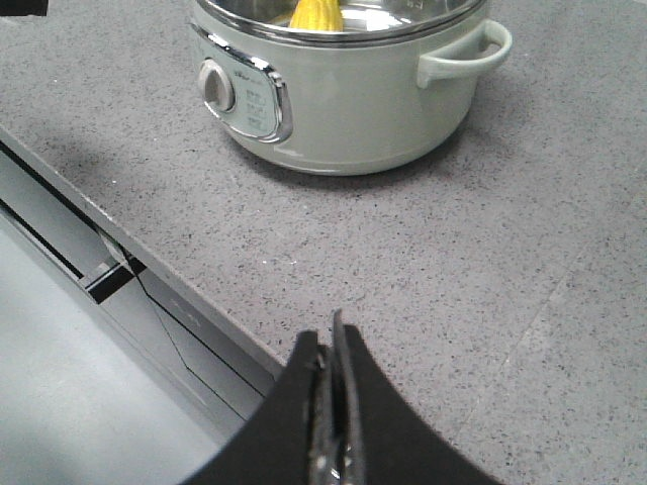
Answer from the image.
Which lies at a shorter distance from the camera: the pot at (358,100) or the corn at (306,19)? Reply in plain English.
Answer: Closer: the pot
Whats the length of the round knob at (214,83)
Reply in plain English.
Answer: About 3.9 cm.
From the pot at (358,100), how far is the round knob at (214,83)? Reply in plain English.
Answer: About 10.8 cm.
